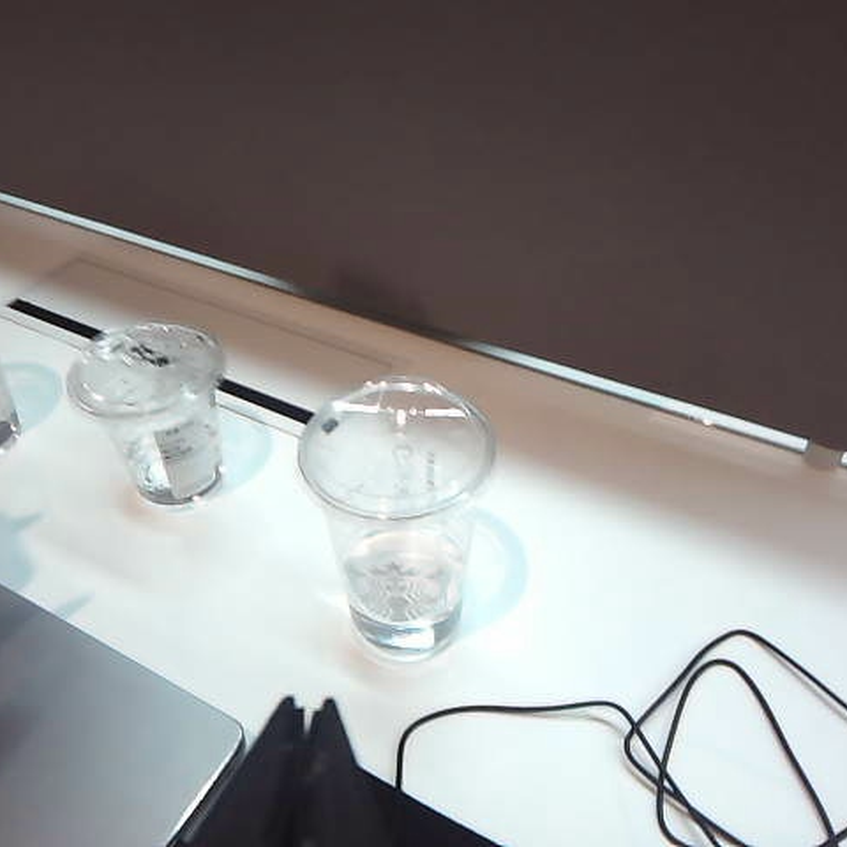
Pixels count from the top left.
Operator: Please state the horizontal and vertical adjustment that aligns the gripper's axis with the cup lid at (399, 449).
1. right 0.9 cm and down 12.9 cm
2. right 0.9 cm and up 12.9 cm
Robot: 1.
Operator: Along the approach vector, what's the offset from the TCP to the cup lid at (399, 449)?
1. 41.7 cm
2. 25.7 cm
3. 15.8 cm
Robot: 2.
